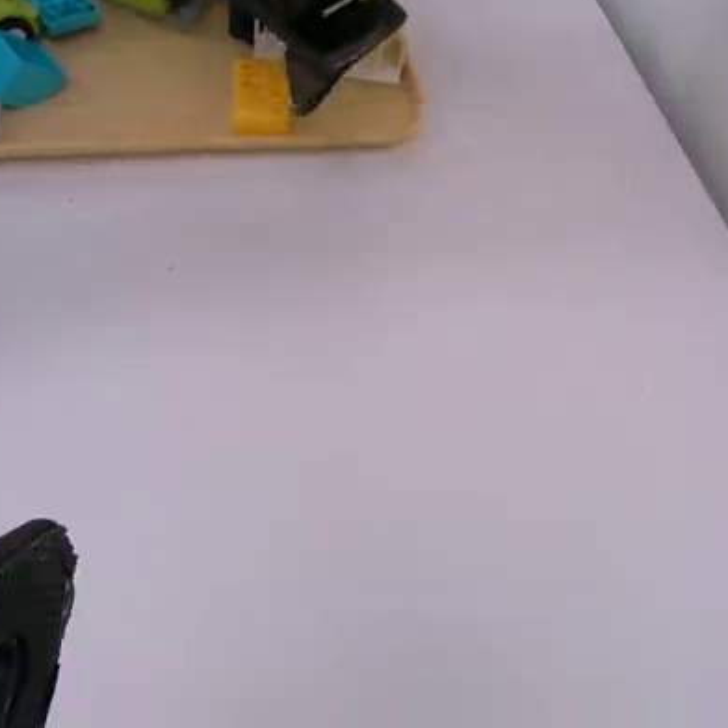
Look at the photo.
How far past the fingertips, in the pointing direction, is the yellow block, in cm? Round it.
38 centimetres.

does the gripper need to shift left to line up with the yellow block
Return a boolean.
True

